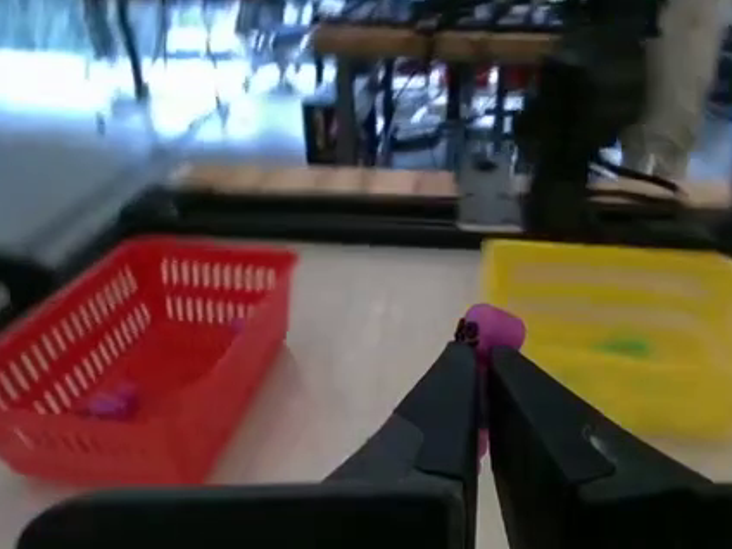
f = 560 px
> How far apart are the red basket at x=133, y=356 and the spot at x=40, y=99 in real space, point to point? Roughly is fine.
About 421 cm, straight-line.
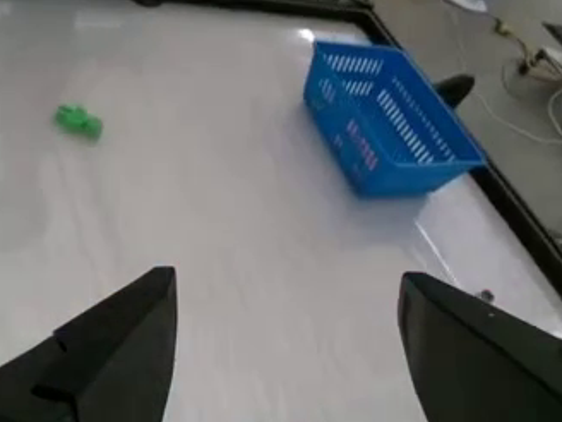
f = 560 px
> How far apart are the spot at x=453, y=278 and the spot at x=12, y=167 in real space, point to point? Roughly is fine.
About 35 cm, straight-line.
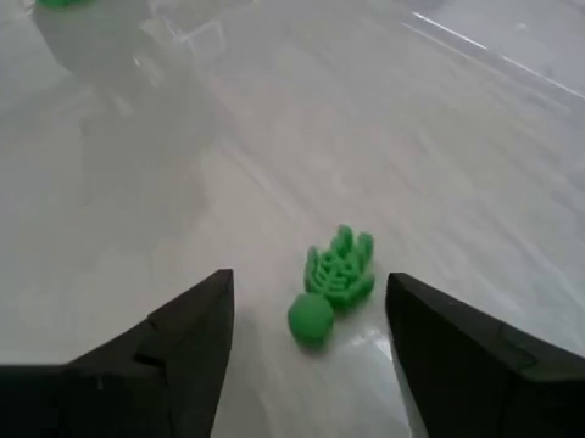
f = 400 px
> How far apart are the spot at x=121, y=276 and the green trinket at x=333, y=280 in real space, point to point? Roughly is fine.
About 8 cm, straight-line.
